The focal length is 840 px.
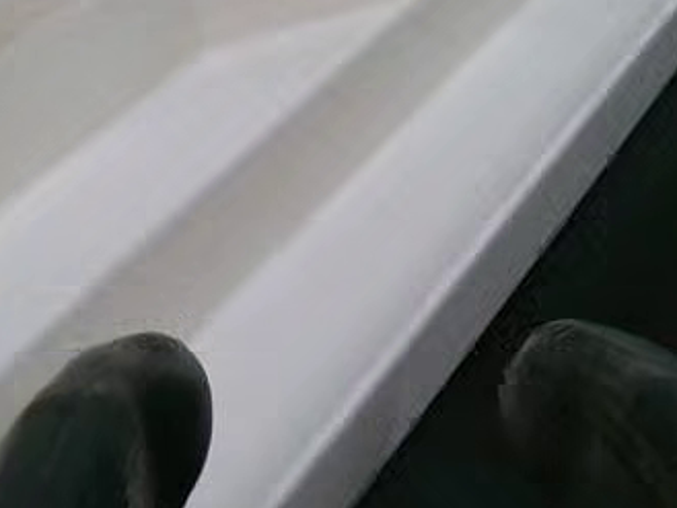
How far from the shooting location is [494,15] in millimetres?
222

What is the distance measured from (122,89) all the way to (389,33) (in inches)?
2.59

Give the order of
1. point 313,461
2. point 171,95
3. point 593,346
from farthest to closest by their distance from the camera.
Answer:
point 171,95 → point 313,461 → point 593,346

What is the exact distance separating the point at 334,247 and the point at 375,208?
1.4 cm

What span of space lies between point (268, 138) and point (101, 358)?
0.10m

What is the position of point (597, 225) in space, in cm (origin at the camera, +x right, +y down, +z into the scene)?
(5.7, -0.6, 19.0)

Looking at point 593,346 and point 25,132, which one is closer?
point 593,346

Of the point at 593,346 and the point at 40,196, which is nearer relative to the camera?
the point at 593,346

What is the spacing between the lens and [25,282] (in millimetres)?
164

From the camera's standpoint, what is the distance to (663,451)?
0.07 metres

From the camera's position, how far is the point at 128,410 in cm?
7.5

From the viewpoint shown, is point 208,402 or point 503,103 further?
point 503,103

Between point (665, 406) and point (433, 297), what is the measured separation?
0.08 metres

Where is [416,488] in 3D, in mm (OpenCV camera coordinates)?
(13, 40, 140)

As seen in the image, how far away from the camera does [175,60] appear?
0.21m

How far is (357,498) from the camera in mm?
138

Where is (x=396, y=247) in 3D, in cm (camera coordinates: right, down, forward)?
(1.1, -0.1, 16.2)

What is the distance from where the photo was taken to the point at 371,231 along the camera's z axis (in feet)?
0.55

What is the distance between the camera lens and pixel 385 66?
19.7cm

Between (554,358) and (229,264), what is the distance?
0.268 feet

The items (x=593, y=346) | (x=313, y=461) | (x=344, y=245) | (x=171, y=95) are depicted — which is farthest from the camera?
(x=171, y=95)

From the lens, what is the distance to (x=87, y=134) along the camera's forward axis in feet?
0.64
